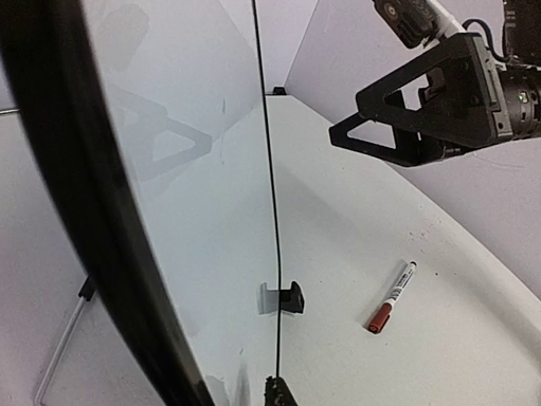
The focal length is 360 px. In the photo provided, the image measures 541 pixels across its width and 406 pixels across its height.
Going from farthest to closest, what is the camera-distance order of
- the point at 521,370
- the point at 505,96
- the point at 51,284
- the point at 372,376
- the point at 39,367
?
the point at 521,370
the point at 372,376
the point at 51,284
the point at 505,96
the point at 39,367

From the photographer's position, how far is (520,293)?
476mm

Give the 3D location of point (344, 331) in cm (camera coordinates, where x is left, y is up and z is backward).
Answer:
(-6.9, -11.6, -31.0)

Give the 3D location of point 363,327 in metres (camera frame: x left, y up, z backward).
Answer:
(-0.090, -0.117, -0.321)

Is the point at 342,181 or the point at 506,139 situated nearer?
the point at 506,139

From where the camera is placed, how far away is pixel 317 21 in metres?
0.727

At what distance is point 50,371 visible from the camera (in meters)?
0.188

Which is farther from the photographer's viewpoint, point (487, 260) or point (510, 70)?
point (487, 260)

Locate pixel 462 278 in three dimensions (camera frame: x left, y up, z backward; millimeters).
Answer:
(-268, -104, -448)

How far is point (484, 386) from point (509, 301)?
0.197 meters

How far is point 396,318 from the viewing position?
34.4 cm

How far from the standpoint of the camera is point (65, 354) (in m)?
0.202

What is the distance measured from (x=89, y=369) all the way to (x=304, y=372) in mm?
161

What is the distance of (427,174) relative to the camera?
63.5cm

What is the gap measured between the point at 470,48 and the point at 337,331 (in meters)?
0.250

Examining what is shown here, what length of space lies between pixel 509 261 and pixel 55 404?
0.676m

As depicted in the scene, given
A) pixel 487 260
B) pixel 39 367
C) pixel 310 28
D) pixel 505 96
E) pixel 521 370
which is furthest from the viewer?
pixel 310 28

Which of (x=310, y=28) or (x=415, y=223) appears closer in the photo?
(x=415, y=223)

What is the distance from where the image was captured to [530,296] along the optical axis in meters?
0.483

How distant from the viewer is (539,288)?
511mm

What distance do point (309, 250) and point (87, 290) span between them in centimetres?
22.9

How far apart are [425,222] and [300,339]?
34.1cm

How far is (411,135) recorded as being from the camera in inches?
11.30
